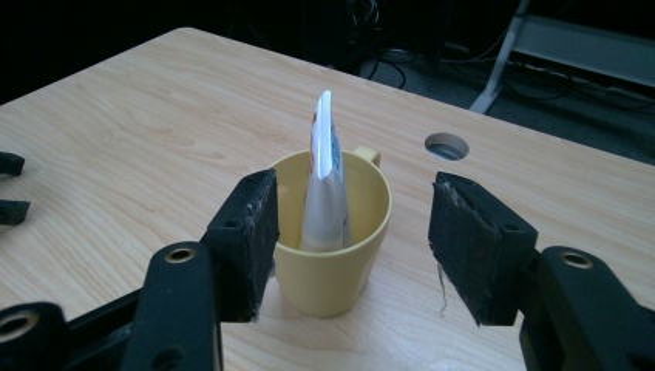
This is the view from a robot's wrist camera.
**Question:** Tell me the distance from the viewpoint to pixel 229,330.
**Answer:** Approx. 24.9 cm.

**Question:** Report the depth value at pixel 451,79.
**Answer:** Approx. 172.8 cm.

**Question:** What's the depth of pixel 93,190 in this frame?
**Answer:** Approx. 35.0 cm.

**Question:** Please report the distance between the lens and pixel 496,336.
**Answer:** Approx. 24.1 cm.

